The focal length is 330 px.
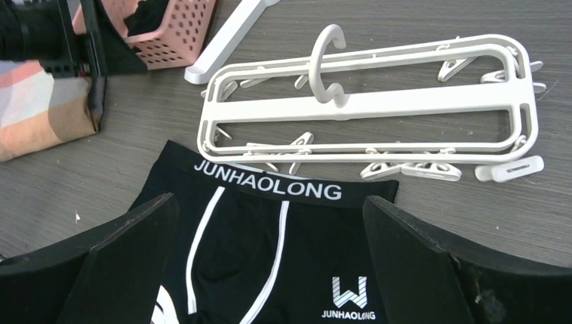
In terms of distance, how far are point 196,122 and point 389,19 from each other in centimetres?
28.9

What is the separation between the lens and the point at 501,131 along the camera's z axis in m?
0.329

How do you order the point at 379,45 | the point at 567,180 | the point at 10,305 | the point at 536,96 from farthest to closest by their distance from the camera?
the point at 379,45 > the point at 536,96 > the point at 567,180 > the point at 10,305

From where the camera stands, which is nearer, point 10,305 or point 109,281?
point 10,305

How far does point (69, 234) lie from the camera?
470 mm

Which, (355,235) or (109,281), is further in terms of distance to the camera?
(355,235)

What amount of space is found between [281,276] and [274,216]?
0.065 metres

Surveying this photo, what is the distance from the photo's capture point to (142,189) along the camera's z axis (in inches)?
17.65

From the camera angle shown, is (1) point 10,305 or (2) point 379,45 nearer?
(1) point 10,305

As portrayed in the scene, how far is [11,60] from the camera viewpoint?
33.1 centimetres

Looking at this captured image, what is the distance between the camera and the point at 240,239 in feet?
1.230

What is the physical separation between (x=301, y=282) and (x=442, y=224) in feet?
0.495

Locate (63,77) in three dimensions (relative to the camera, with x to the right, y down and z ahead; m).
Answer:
(-0.268, -0.102, 0.379)

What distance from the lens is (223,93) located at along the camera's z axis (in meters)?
0.438

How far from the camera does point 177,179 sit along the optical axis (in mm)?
433

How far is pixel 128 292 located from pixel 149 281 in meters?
0.017

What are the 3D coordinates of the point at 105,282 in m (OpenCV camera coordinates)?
(-0.049, 0.033, 0.086)

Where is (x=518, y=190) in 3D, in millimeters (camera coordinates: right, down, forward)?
(216, 27, 309)

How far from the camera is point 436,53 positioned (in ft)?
1.148

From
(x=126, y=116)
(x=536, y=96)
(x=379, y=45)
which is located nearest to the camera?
(x=536, y=96)

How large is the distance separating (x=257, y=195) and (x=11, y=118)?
47.0 centimetres

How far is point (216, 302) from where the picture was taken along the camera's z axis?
35.5 centimetres

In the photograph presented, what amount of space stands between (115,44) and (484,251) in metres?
0.436
